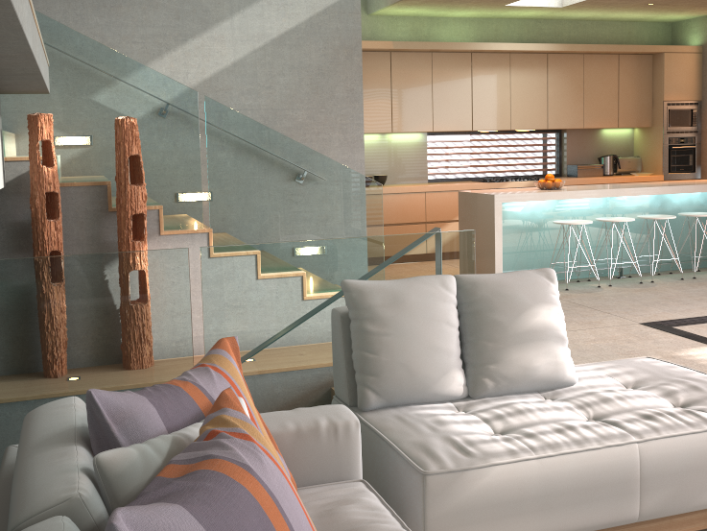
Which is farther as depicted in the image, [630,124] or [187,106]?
[630,124]

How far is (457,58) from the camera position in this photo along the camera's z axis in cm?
1009

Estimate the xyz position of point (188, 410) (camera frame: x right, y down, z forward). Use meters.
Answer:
(-0.41, 0.36, 2.12)

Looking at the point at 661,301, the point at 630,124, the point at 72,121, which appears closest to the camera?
the point at 72,121

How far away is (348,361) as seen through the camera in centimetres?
338

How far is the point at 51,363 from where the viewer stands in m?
3.58

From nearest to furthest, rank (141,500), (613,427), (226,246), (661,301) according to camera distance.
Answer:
(141,500)
(613,427)
(226,246)
(661,301)

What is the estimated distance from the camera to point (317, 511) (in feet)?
7.78

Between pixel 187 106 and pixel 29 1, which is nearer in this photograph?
pixel 29 1

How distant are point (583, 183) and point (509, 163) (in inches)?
40.4

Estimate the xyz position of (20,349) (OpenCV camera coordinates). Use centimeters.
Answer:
(-137, 34, 354)

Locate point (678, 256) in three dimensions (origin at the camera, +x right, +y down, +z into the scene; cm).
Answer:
(343, -9, 891)

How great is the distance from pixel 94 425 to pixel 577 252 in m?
6.91

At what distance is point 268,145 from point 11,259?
2.67 m

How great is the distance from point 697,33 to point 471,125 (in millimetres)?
3437

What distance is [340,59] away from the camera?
7328 mm

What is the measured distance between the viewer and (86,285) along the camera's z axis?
11.8ft

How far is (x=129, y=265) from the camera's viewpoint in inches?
143

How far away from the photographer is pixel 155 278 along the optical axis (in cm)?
367

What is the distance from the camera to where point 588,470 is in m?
2.81

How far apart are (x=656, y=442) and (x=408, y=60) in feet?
25.1

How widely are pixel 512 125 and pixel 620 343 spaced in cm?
513

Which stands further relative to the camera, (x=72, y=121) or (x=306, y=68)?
(x=306, y=68)
